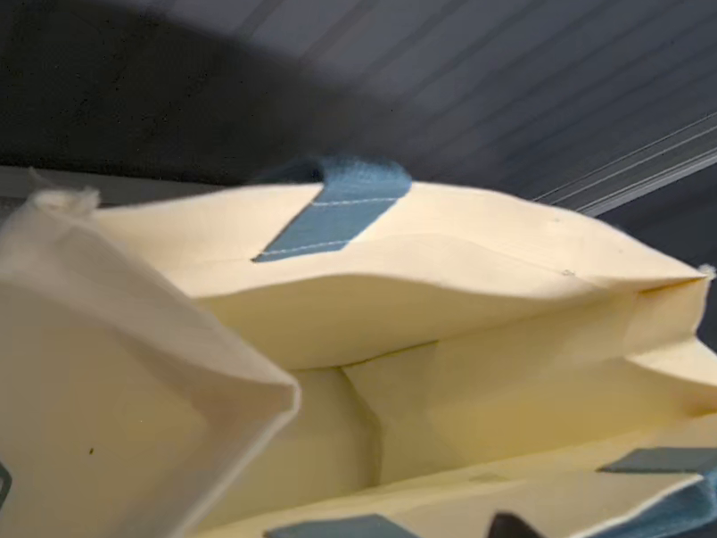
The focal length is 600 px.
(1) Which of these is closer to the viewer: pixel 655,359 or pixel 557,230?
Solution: pixel 557,230
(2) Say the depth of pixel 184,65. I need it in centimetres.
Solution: 33.0 cm
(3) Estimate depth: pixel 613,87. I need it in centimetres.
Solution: 57.9 cm
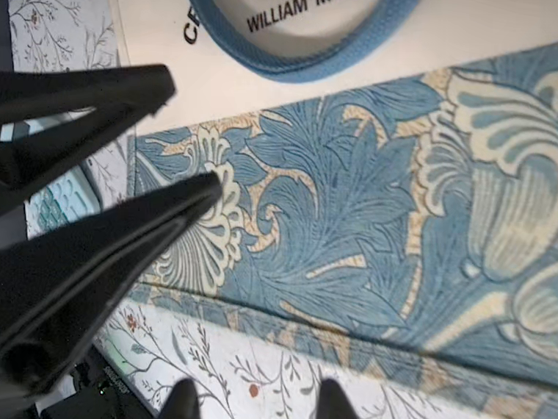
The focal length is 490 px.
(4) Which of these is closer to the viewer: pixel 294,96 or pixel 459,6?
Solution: pixel 459,6
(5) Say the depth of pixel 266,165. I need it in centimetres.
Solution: 27.0 cm
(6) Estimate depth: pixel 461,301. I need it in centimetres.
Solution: 20.4 cm
